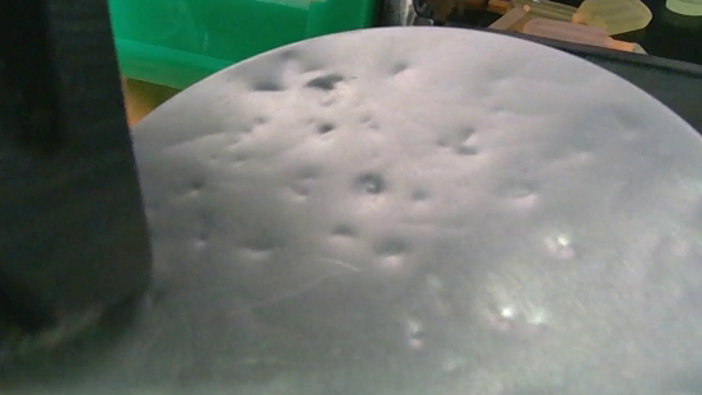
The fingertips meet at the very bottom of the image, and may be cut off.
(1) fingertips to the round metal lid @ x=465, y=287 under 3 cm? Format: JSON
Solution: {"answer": false}
